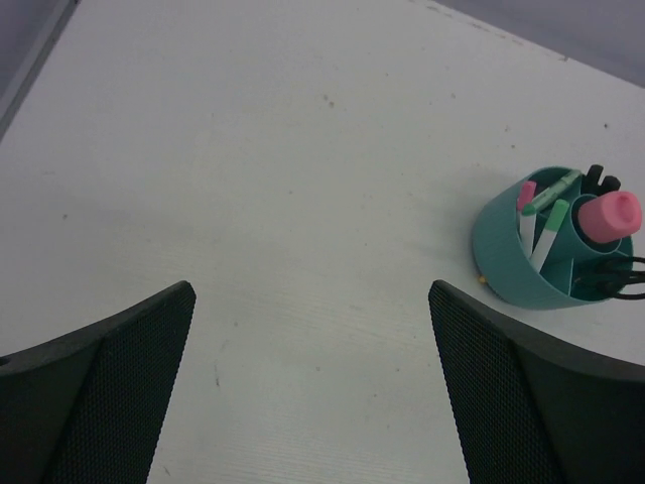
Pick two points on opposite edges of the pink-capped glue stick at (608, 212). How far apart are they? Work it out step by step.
Real size ≈ 4.3 cm
Edges: (602, 194), (617, 239)
Size in the image = √((617 - 602)² + (239 - 194)²) = 47 px
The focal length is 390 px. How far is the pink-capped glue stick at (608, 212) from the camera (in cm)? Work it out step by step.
Depth = focal length × real size / size in the image = 390 × 4.3 / 47 = 35.7 cm
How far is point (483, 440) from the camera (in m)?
0.103
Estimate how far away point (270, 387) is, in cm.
37.5
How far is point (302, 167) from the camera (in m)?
0.451
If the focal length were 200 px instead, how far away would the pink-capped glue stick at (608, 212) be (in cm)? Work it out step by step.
Depth = focal length × real size / size in the image = 200 × 4.3 / 47 = 18.3 cm
